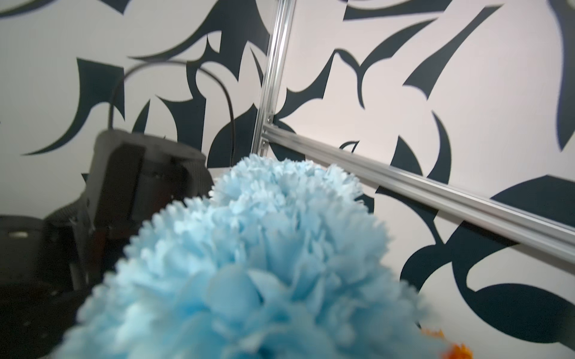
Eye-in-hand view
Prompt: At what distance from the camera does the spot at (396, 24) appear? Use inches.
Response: 12.8 inches

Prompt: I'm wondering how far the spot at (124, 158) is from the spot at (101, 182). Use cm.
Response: 1.9 centimeters

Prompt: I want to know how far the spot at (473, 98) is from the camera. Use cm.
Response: 27.3 centimeters

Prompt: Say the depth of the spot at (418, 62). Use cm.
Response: 31.1 centimeters

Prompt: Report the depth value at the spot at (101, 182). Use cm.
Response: 12.1 centimeters

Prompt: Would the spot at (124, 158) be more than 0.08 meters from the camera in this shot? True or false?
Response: True

